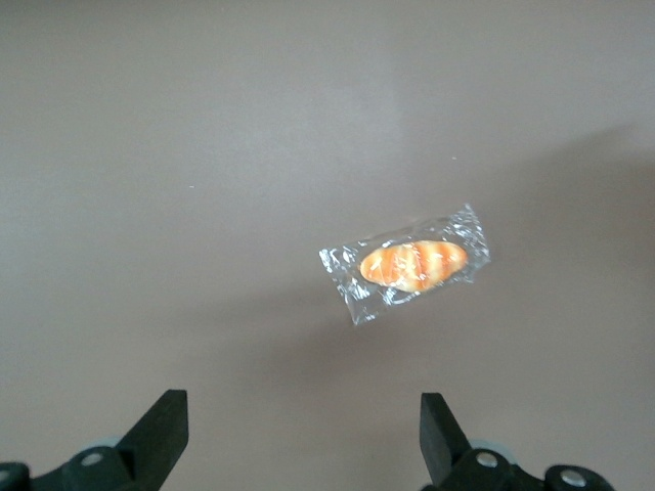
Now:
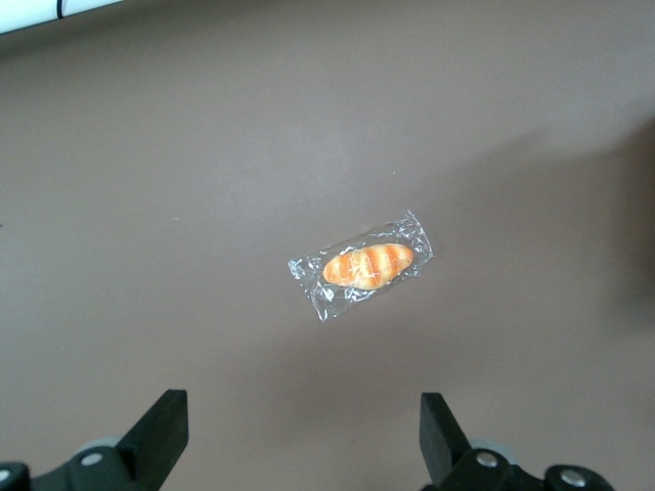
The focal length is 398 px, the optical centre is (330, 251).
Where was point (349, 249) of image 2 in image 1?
[392, 242]
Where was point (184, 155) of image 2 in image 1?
[207, 112]
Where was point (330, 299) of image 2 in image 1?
[365, 298]
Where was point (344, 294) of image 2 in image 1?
[383, 294]
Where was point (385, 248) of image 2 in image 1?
[436, 246]
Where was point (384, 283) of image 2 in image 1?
[430, 287]
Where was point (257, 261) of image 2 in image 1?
[284, 246]
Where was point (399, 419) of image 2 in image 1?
hidden
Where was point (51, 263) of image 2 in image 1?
[36, 226]
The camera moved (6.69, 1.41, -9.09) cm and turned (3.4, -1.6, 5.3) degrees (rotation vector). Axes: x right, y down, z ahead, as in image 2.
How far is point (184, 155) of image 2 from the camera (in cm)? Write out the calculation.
Match in image 1: (207, 112)
Lens distortion: small
Corrected for the turn = (207, 112) rotated by (-3.4, 1.6, -5.3) degrees = (210, 150)
Shift in x = 210 - 184 = 26 px
Pixels from centre = 210 - 330 = -120 px
Depth = (focal length * move right - pixels from centre * move ahead) / shift = (398 * 6.69 - (-120) * (-9.09)) / 26 = (2662.62 - 1090.8) / 26 = 1571.82 / 26 = 60.5 cm
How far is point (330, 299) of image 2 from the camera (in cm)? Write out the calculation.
Match in image 1: (365, 298)
Lens distortion: small
Corrected for the turn = (365, 298) rotated by (-3.4, 1.6, -5.3) degrees = (382, 318)
Shift in x = 382 - 330 = 52 px
Pixels from centre = 382 - 330 = 52 px
Depth = (focal length * move right - pixels from centre * move ahead) / shift = (398 * 6.69 - 52 * (-9.09)) / 52 = (2662.62 - (-472.68)) / 52 = 3135.3 / 52 = 60.3 cm
